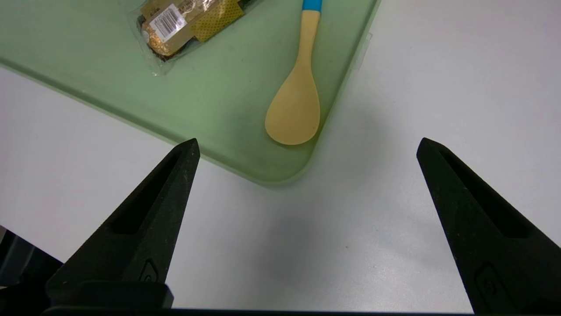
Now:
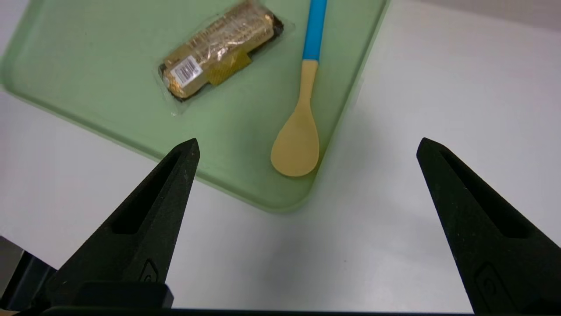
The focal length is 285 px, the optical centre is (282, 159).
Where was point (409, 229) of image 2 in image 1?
[418, 204]
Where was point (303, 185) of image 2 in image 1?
[301, 155]
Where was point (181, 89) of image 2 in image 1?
[163, 45]
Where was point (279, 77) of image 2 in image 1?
[275, 32]
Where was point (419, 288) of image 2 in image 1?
[427, 267]
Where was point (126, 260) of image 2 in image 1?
on the gripper
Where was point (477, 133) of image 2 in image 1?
[500, 97]
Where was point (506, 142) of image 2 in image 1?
[534, 107]
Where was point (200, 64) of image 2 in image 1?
[183, 14]
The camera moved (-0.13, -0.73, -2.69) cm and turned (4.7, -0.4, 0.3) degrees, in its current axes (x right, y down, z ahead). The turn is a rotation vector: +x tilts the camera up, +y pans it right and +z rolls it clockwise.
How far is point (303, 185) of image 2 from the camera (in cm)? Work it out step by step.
Same point in image 1: (301, 155)
Lens distortion: small
Without the rotation = (301, 155) rotated by (-4.7, 0.4, -0.3) degrees = (303, 178)
Shift in y = 178 - 185 = -7 px, too small to triangulate
Depth ≈ 25.0 cm
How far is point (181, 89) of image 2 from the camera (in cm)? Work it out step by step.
Same point in image 1: (163, 45)
Lens distortion: small
Without the rotation = (163, 45) rotated by (-4.7, 0.4, -0.3) degrees = (168, 72)
Shift in y = 72 - 89 = -17 px
Pixels from centre = 72 - 159 = -87 px
Depth = (focal length × move down - pixels from centre × move ahead) / shift = (285 × (-0.73) - (-87) × (-2.69)) / (-17) = (-208.05 - 234.03) / (-17) = -442.08 / (-17) = 26.0 cm
